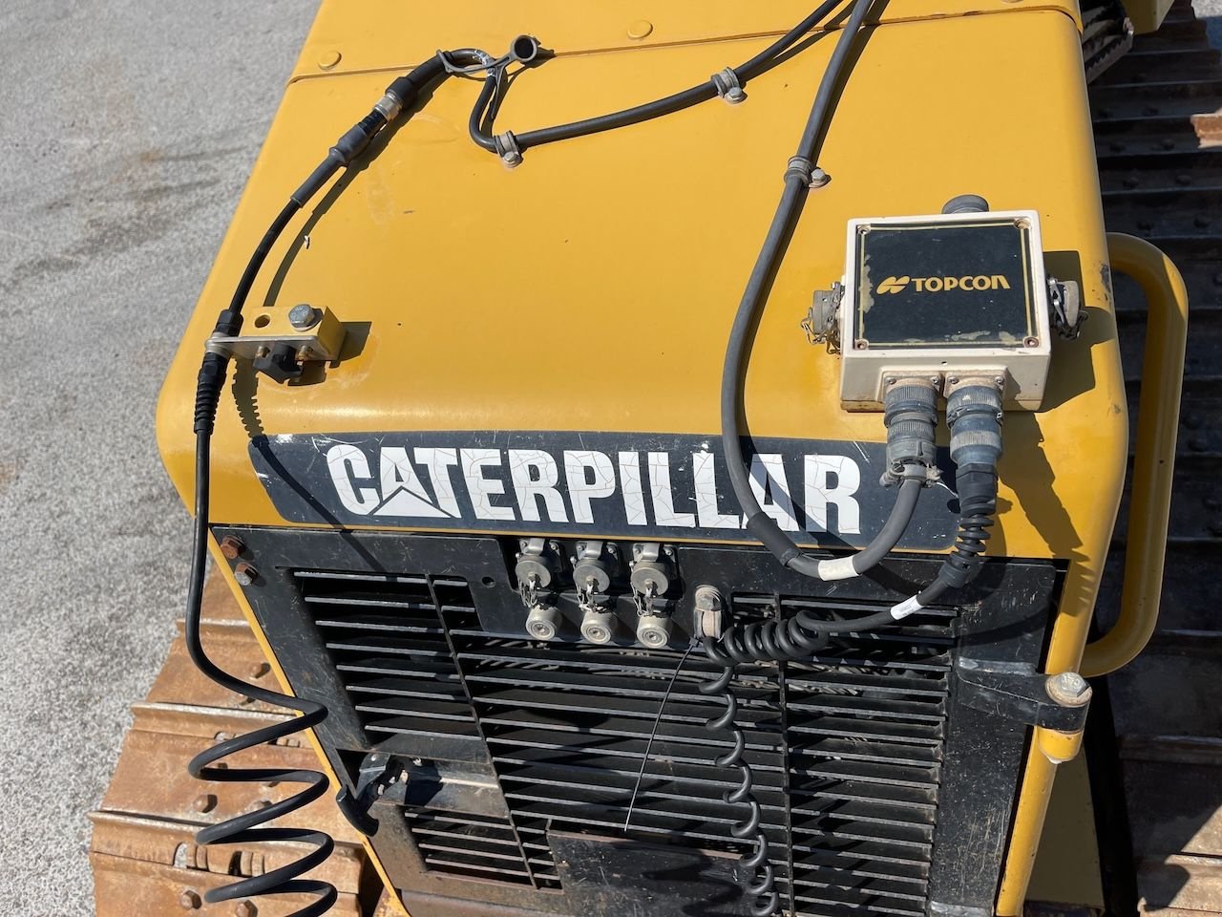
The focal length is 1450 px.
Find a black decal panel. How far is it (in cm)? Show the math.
Pixel: (588, 484)
Opposite edges: (256, 470), (955, 499)
Span in pixels = √((955 − 256)² + (499 − 470)²) = 700 px
True span ≈ 55.4 cm
Depth = focal length × true span / span in pixels = 1450 × 55.4 / 700 = 114.8 cm
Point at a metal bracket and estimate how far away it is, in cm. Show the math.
Pixel: (284, 345)
Opposite edges: (209, 352), (346, 335)
Span in pixels = √((346 − 209)² + (352 − 335)²) = 138 px
True span ≈ 11.1 cm
Depth = focal length × true span / span in pixels = 1450 × 11.1 / 138 = 116.6 cm
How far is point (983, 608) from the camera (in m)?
1.144
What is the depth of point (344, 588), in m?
1.303
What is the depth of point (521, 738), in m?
1.373
